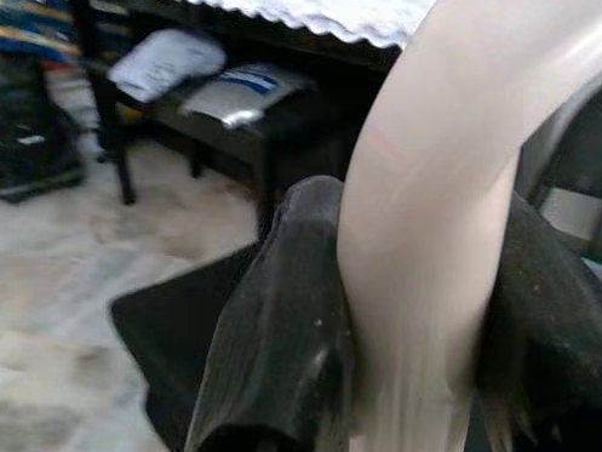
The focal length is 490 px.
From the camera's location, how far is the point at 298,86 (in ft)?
3.17

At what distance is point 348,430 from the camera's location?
6.5 centimetres

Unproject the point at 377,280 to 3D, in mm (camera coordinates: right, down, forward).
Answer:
(9, 7, 60)

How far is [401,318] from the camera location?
0.06 meters

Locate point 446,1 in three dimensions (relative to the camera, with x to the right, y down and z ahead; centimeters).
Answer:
(1.9, -3.0, 6.3)

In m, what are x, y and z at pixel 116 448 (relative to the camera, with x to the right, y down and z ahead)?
(-0.309, 0.375, 0.871)

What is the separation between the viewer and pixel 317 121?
95.4cm

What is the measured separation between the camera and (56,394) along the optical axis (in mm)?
944

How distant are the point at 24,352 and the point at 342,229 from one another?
1124mm

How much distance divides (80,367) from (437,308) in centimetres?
105.6

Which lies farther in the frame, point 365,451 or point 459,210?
point 365,451

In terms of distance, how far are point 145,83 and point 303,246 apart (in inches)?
41.03

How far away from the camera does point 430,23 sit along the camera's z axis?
6.1 cm

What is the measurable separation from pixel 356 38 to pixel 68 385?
0.82 meters

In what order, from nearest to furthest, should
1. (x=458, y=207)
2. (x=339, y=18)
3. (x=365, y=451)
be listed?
(x=458, y=207) → (x=365, y=451) → (x=339, y=18)

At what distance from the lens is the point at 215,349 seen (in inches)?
2.44

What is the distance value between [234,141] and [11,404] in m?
0.62

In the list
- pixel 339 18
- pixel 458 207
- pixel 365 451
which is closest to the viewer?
pixel 458 207

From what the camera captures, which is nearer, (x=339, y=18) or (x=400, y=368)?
(x=400, y=368)

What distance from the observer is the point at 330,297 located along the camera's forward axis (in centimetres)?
6.0

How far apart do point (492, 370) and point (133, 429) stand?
0.95 m

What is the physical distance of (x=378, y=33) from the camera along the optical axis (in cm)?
75.7
